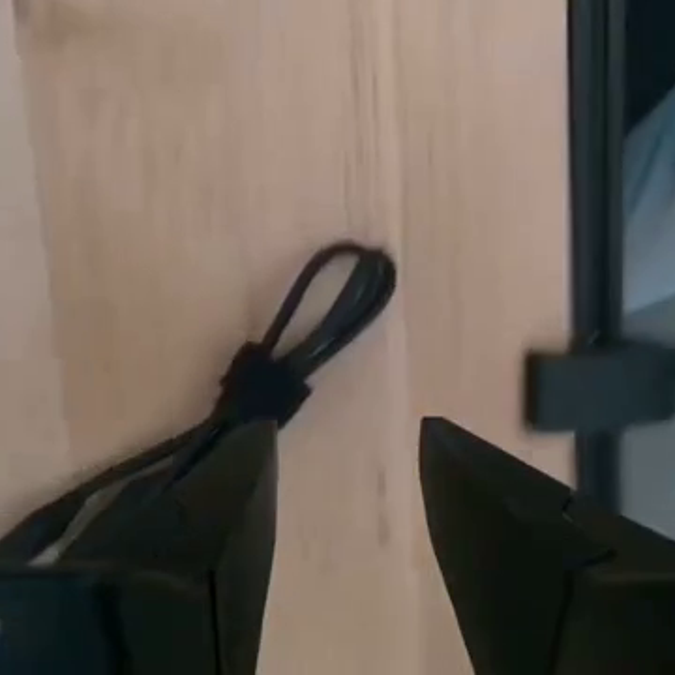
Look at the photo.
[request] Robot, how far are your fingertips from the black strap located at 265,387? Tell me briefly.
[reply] Measured from the fingertips, the black strap located at 265,387 is 52 millimetres away.
